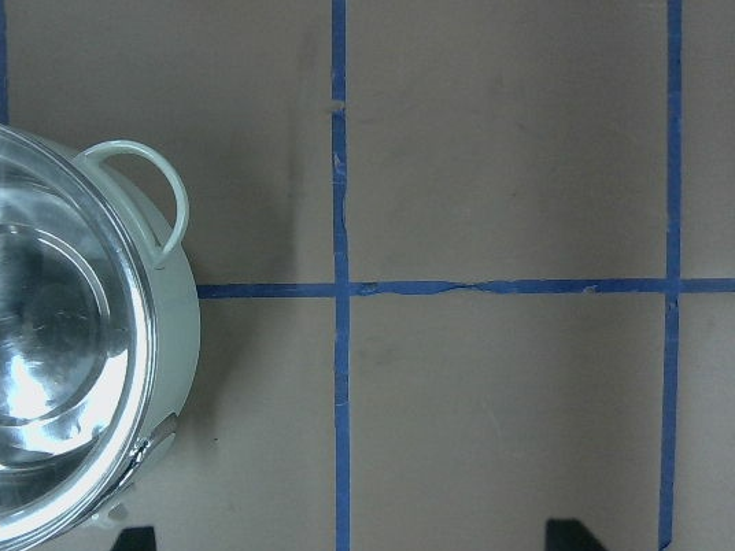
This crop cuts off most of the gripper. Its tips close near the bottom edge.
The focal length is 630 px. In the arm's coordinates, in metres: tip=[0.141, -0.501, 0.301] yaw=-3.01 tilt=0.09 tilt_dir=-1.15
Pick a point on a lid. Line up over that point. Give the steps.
Lid: at (22, 348)
Going straight down, the gripper lands at: (329, 385)
Offset right in the image ≈ -0.204 m
Offset up in the image ≈ 0.034 m
Image right, in the arm's axes = (cos(yaw), sin(yaw)) = (cos(-3.01), sin(-3.01)) = (-0.991, -0.131)
Image up, in the arm's axes = (-sin(yaw), cos(yaw)) = (0.131, -0.991)
Move = offset right × image right + offset up × image up = -0.204 × (-0.991, -0.131) + 0.034 × (0.131, -0.991) = (0.207, -0.007) m
Goal = tip + move = (0.141, -0.501) + (0.207, -0.007) = (0.348, -0.508) m
Length of the move = √(0.207² + (-0.007)²) = 0.207 m
Lined up before the move (within 0.02 m)? 0.207 ≥ 0.02, so no
